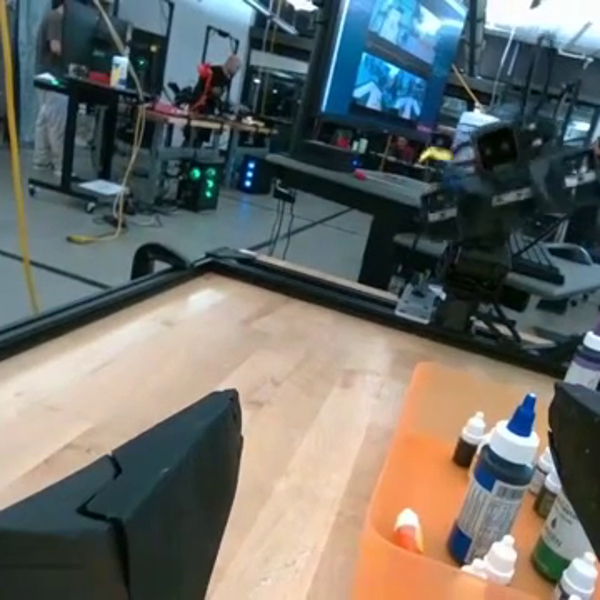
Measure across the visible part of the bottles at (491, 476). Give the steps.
Physical size ≈ 3.3 cm
Edge pixels: (473, 469), (526, 490)
Size in pixels = sqrt((526 - 473)^2 + (490 - 469)^2) = 57 px
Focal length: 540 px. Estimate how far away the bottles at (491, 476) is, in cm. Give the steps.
Depth = focal length * physical size / size in pixels = 540 * 3.3 / 57 = 31.3 cm
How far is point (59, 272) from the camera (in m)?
2.719
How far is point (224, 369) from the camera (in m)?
0.525
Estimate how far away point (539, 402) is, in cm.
63.1
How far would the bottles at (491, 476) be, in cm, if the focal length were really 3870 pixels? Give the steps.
Depth = focal length * physical size / size in pixels = 3870 * 3.3 / 57 = 224.1 cm
